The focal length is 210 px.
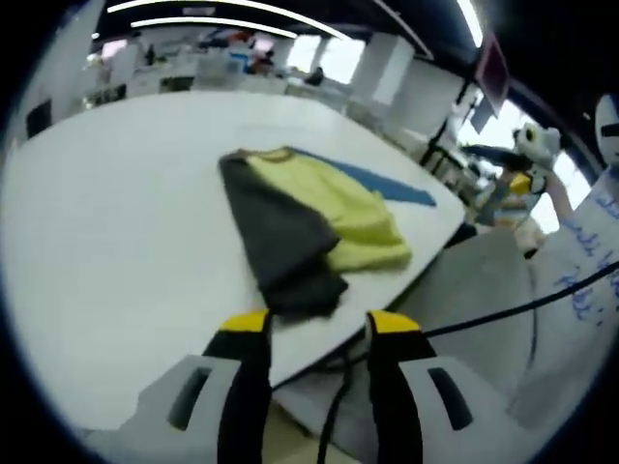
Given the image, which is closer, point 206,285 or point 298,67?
point 206,285

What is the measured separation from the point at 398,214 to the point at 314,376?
0.370m

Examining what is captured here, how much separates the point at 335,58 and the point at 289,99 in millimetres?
4811

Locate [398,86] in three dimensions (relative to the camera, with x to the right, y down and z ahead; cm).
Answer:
(183.6, -316.3, 360.2)

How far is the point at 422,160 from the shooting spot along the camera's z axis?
1023 millimetres

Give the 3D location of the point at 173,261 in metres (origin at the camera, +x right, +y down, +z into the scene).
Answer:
(-0.162, 0.039, 0.188)

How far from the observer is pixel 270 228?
24.4 centimetres

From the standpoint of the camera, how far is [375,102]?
354.5cm

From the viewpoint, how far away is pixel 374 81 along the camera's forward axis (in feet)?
11.086

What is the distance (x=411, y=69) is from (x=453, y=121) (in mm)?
4611

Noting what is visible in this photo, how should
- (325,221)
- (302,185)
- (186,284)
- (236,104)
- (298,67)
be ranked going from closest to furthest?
(186,284) < (325,221) < (302,185) < (236,104) < (298,67)

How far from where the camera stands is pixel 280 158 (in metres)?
0.425

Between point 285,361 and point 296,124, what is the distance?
0.715 m

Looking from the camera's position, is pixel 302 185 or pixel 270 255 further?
pixel 302 185

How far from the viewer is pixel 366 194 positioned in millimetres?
361

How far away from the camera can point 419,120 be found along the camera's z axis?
397.3 cm

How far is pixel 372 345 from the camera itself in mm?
80
